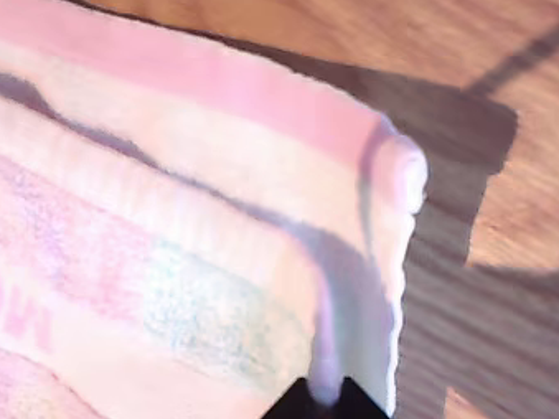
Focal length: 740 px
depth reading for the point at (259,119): 16 centimetres
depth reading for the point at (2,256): 19 centimetres
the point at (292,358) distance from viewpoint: 16 centimetres
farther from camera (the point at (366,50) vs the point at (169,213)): the point at (169,213)
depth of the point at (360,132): 14 centimetres
